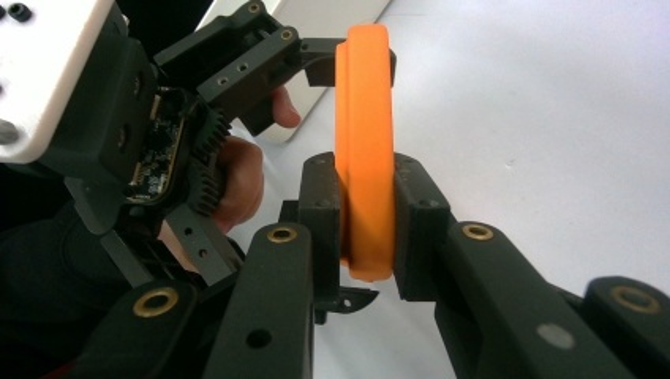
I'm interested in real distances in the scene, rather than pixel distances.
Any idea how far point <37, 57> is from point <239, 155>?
It comes to 96 mm.
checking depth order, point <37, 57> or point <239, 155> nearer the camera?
Point <37, 57> is nearer.
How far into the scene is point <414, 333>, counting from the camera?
224 mm, roughly.
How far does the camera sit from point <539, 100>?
I'd estimate 214 mm.
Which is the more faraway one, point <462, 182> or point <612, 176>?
Point <462, 182> is further away.
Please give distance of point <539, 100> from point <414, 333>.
169 mm or so.
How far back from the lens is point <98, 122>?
Estimated at 113 mm.
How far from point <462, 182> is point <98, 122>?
Around 203 mm.
